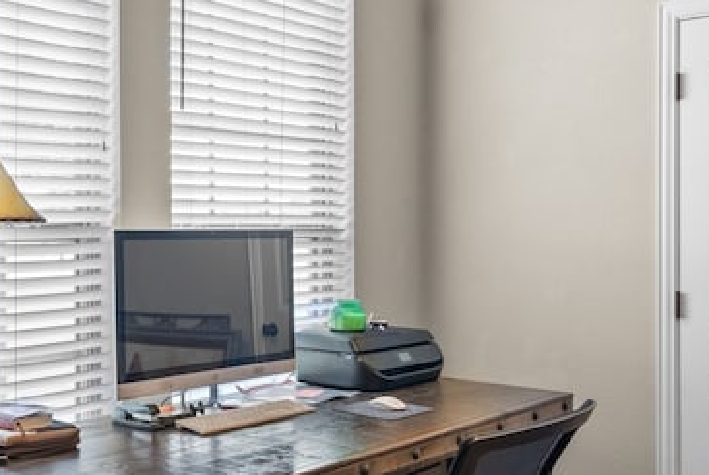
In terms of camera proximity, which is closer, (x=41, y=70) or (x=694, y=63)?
(x=41, y=70)

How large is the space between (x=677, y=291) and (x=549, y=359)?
0.55m

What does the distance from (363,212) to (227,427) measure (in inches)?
59.7

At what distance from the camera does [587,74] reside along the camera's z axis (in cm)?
337

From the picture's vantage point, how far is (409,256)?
3.74 metres

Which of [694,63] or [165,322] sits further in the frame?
[694,63]

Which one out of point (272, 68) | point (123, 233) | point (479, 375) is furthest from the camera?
point (479, 375)

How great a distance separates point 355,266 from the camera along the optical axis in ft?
11.3

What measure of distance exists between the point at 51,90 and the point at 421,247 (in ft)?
6.07

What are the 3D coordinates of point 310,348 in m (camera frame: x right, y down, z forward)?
(-0.13, 0.33, 2.72)

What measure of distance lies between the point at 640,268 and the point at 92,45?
203cm

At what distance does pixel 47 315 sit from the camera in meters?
2.38

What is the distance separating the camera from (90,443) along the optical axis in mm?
2009

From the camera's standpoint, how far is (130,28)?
8.42 feet

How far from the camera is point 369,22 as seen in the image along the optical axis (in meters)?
3.51

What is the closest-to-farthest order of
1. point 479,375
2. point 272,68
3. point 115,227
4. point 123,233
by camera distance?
point 123,233, point 115,227, point 272,68, point 479,375

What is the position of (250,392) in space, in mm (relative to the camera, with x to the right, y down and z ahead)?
(-307, 457, 2667)

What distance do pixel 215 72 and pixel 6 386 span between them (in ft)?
3.86

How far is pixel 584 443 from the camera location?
3406mm

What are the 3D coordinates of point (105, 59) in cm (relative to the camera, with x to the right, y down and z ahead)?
(-71, -51, 252)

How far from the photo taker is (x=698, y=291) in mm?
3146

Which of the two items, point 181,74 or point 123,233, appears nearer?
point 123,233

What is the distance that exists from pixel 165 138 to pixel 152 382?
85cm
